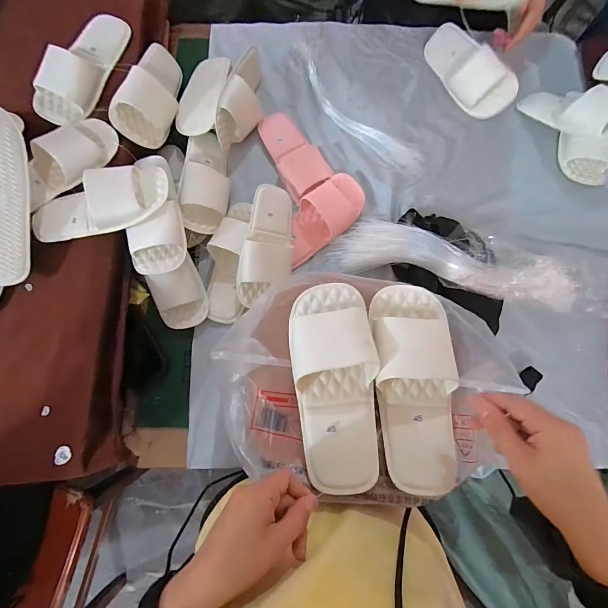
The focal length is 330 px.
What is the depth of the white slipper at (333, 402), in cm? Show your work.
Edge pixels: (323, 284), (354, 494)
Real span across the line of sight ≈ 23.7 cm
Span in the image = √((354 − 323)² + (494 − 284)²) = 212 px
Depth = focal length × real span / span in the image = 330 × 23.7 / 212 = 36.9 cm
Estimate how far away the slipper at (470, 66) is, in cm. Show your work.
Edge pixels: (434, 32), (504, 109)
Real span across the line of sight ≈ 22.5 cm
Span in the image = √((504 − 434)² + (109 − 32)²) = 104 px
Depth = focal length × real span / span in the image = 330 × 22.5 / 104 = 71.4 cm
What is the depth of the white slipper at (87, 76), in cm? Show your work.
Edge pixels: (106, 14), (49, 122)
Real span across the line of sight ≈ 21.8 cm
Span in the image = √((106 − 49)² + (122 − 14)²) = 122 px
Depth = focal length × real span / span in the image = 330 × 21.8 / 122 = 59.0 cm
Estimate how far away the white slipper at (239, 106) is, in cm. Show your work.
Edge pixels: (255, 47), (226, 152)
Real span across the line of sight ≈ 22.2 cm
Span in the image = √((255 − 226)² + (152 − 47)²) = 109 px
Depth = focal length × real span / span in the image = 330 × 22.2 / 109 = 67.2 cm
